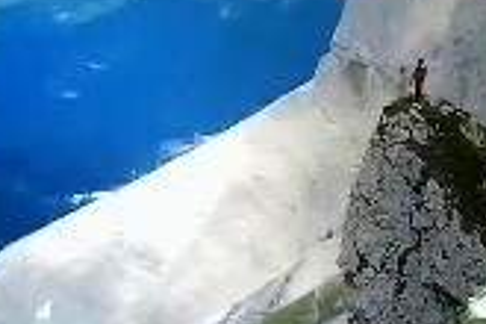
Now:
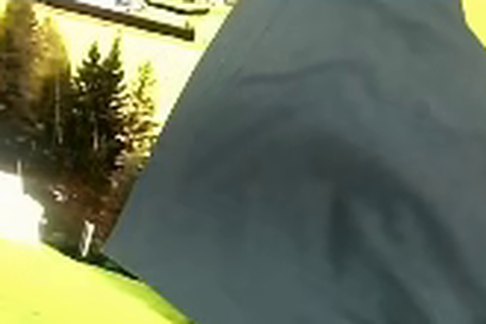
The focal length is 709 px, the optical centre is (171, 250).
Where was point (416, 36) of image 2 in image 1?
out of view
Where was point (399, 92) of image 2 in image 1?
out of view
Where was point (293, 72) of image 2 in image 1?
out of view
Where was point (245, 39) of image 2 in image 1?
out of view
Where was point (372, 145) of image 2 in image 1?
out of view
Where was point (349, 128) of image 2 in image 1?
out of view
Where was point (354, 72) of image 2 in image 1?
out of view
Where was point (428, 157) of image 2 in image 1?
out of view
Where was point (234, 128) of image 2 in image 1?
out of view
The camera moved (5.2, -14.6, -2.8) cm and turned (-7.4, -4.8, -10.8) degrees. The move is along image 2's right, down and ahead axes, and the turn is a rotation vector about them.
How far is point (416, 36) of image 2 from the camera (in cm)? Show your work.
Same point in image 1: out of view, so can't triangulate
Depth by eye ~ 23.8 cm
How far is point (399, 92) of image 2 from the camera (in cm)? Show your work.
Same point in image 1: out of view, so can't triangulate
Depth by eye ~ 23.8 cm
